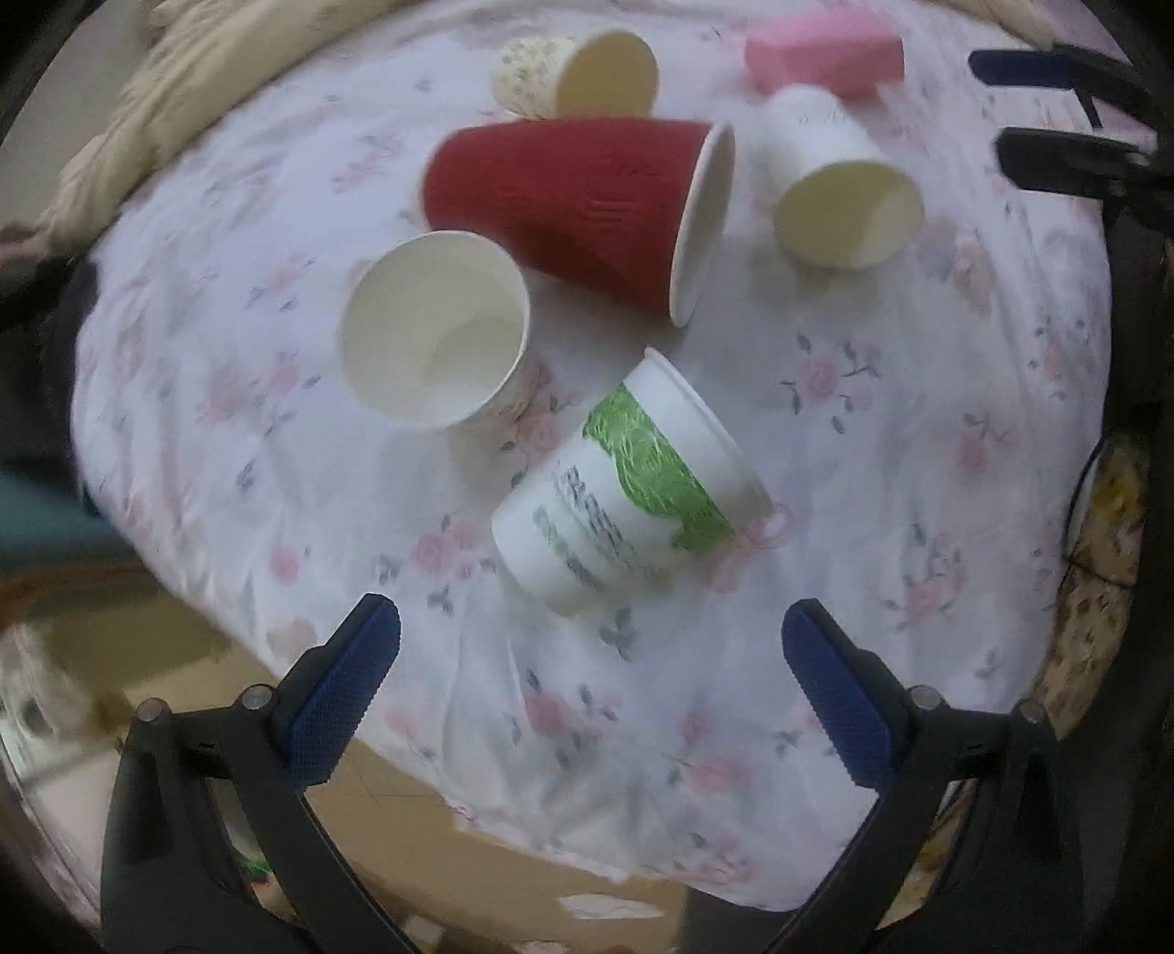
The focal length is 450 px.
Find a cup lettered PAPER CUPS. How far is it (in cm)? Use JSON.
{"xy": [654, 481], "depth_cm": 13.1}
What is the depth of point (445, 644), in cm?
18.7
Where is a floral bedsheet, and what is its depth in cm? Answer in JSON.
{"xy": [915, 409], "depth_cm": 17.8}
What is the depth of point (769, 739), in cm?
17.3
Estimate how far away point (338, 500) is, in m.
0.200
